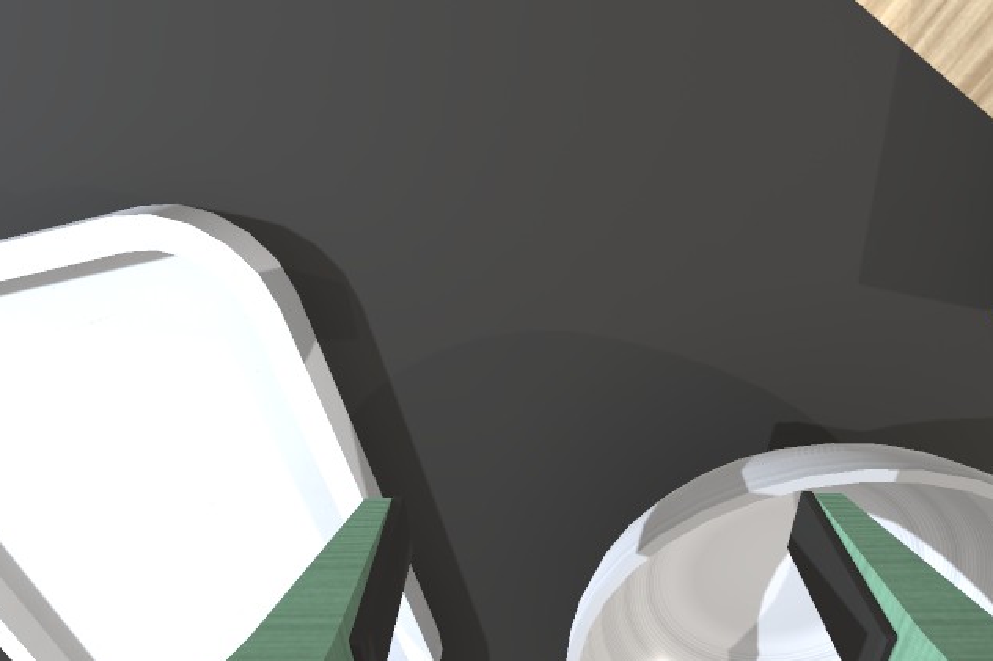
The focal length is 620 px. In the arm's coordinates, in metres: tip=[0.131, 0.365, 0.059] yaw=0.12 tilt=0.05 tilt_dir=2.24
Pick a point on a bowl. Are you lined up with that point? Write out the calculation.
Bowl: at (753, 624)
Going straight down, the gripper lands at: (586, 378)
Error right in the image ~ 0.053 m
Error up in the image ~ -0.085 m
Image right, in the arm's axes = (cos(yaw), sin(yaw)) = (cos(0.12), sin(0.12)) = (0.993, 0.120)
Image up, in the arm's axes = (-sin(yaw), cos(yaw)) = (-0.120, 0.993)
Move = error right * image right + error up * image up = 0.053 * (0.993, 0.120) + (-0.085) * (-0.120, 0.993) = (0.063, -0.078) m
New position = tip + move = (0.131, 0.365) + (0.063, -0.078) = (0.194, 0.287) m
Distance to move = sqrt(0.063**2 + (-0.078)**2) = 0.100 m
Lined up (within 0.02 m)? 0.100 >= 0.02, so no
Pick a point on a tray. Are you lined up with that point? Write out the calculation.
Tray: at (118, 454)
Going straight down, the gripper lands at: (586, 378)
Error right in the image ~ -0.130 m
Error up in the image ~ -0.023 m
Image right, in the arm's axes = (cos(yaw), sin(yaw)) = (cos(0.12), sin(0.12)) = (0.993, 0.120)
Image up, in the arm's axes = (-sin(yaw), cos(yaw)) = (-0.120, 0.993)
Move = error right * image right + error up * image up = -0.130 * (0.993, 0.120) + (-0.023) * (-0.120, 0.993) = (-0.126, -0.038) m
New position = tip + move = (0.131, 0.365) + (-0.126, -0.038) = (0.005, 0.327) m
Distance to move = sqrt((-0.126)**2 + (-0.038)**2) = 0.132 m
Lined up (within 0.02 m)? 0.132 >= 0.02, so no
